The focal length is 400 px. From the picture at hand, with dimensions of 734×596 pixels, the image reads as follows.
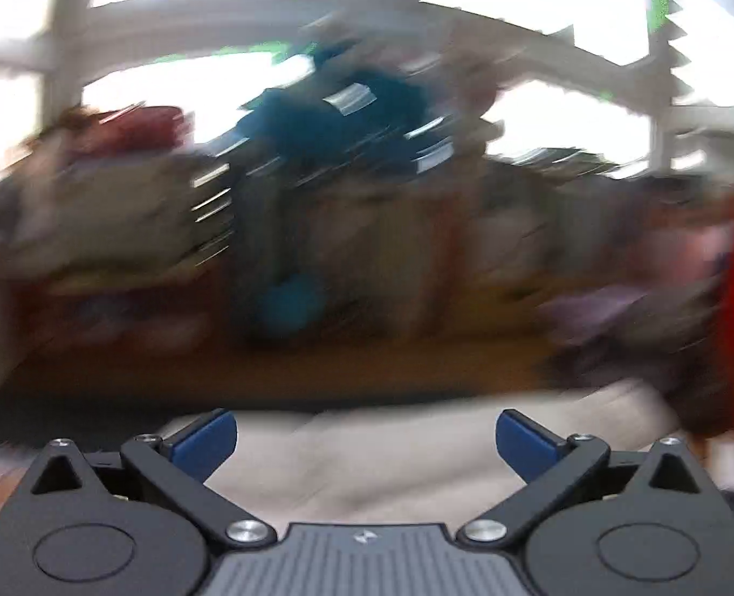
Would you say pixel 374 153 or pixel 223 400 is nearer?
pixel 223 400

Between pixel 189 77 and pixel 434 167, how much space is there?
0.479 meters

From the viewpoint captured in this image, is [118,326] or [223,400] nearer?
[223,400]

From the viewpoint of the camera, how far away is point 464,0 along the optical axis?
0.660 m

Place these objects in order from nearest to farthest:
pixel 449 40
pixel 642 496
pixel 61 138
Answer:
pixel 642 496, pixel 61 138, pixel 449 40

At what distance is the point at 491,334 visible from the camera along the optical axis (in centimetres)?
60.7

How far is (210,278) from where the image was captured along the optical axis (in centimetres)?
53.6

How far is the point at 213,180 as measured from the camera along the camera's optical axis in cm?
50.3

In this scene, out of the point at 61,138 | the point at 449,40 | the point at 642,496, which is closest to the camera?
the point at 642,496

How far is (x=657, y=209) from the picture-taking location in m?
0.704

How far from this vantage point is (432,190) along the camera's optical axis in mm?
618

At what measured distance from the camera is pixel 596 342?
0.486 metres

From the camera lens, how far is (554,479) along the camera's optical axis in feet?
0.236

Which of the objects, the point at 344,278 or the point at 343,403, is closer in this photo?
the point at 343,403

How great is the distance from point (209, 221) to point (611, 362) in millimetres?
564

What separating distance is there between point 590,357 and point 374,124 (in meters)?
0.459

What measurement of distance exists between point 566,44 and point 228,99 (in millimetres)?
746

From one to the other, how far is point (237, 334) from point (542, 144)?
2.248 ft

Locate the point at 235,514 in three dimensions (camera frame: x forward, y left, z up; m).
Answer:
(0.063, 0.024, -0.039)

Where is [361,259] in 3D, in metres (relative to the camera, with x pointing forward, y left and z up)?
(0.621, 0.009, 0.059)

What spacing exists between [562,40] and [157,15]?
86.0cm

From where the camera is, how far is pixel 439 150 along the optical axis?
625 millimetres

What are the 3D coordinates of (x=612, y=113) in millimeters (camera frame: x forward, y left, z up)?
(794, -601, 467)
